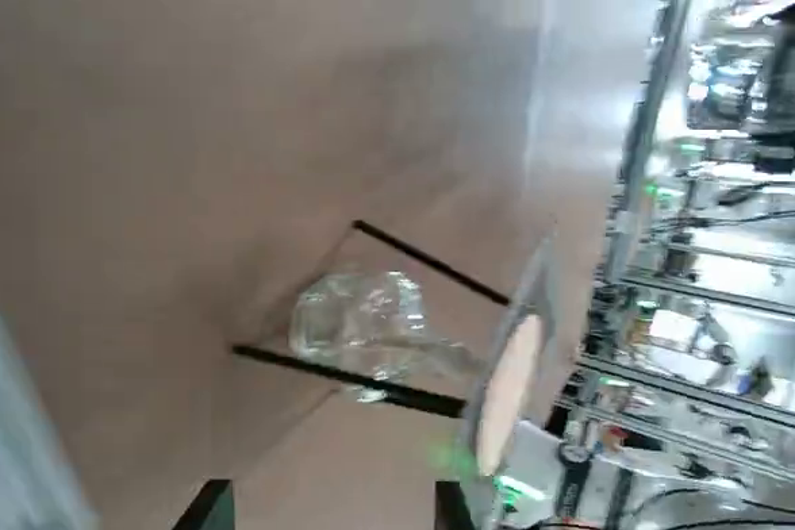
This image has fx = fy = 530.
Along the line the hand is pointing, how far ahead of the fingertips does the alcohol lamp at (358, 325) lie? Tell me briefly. Roughly 14.4 cm ahead of the tips.
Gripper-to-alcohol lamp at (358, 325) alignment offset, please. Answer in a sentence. The move is 0.3 cm to the right and 3.7 cm up.
